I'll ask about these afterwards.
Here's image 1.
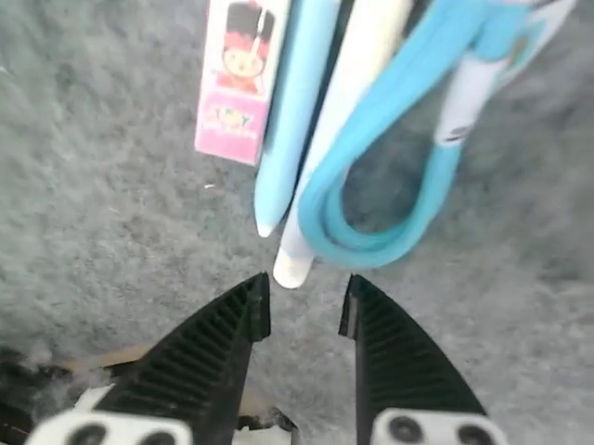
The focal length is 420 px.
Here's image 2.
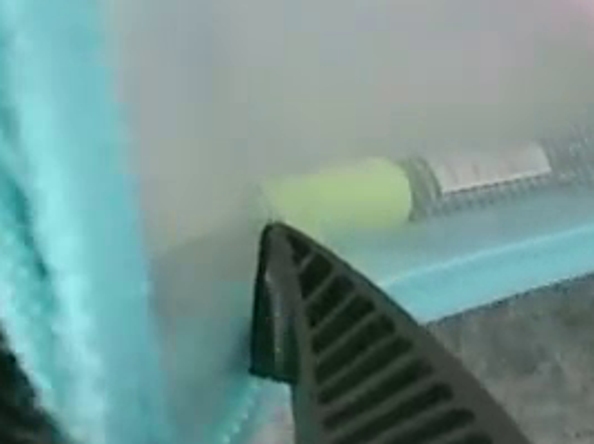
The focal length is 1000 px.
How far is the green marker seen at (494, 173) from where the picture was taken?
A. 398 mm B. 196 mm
B. 196 mm
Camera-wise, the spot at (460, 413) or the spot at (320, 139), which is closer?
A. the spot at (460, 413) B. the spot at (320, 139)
A. the spot at (460, 413)
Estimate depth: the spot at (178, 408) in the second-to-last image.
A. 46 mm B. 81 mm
B. 81 mm
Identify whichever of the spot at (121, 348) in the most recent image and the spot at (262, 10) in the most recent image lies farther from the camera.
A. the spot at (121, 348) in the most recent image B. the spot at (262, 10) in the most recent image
B. the spot at (262, 10) in the most recent image
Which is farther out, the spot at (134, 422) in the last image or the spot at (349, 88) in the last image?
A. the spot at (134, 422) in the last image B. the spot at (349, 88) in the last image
B. the spot at (349, 88) in the last image
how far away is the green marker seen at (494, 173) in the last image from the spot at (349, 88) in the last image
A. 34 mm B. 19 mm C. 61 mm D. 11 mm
A. 34 mm
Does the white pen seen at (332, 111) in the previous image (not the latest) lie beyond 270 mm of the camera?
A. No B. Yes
A. No
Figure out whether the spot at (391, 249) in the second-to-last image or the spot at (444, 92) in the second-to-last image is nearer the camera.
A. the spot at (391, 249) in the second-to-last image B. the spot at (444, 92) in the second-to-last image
B. the spot at (444, 92) in the second-to-last image
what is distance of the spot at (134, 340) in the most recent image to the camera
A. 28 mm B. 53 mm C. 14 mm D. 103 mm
D. 103 mm
